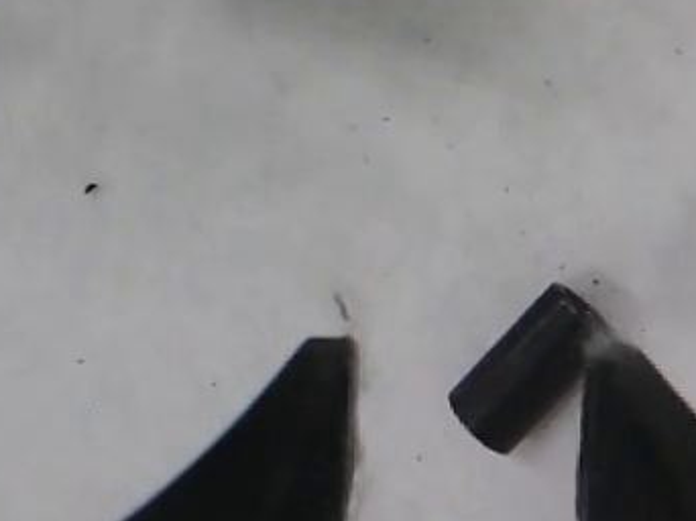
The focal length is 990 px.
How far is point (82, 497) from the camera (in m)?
0.24
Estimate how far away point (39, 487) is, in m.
0.25
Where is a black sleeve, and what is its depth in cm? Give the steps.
Pixel: (519, 367)
Endpoints: (470, 434), (589, 305)
Span in the image = sqrt((589 - 470)^2 + (434 - 305)^2) = 176 px
Actual span: about 3.6 cm
Distance from the camera = focal length * actual span / span in the image = 990 * 3.6 / 176 = 20.2 cm
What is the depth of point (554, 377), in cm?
20.4
